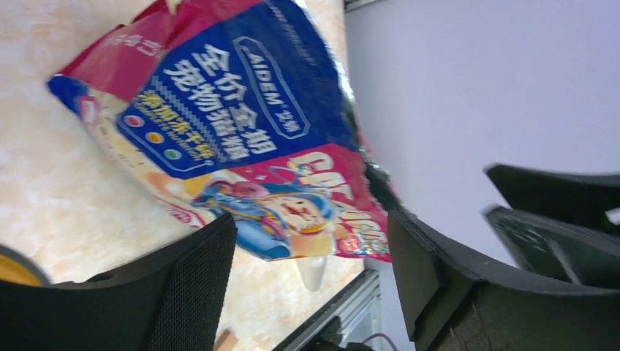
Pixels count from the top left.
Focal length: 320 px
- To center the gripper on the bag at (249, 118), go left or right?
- Left
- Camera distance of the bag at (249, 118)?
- 225 millimeters
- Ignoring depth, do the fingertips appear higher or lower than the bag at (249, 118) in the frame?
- Lower
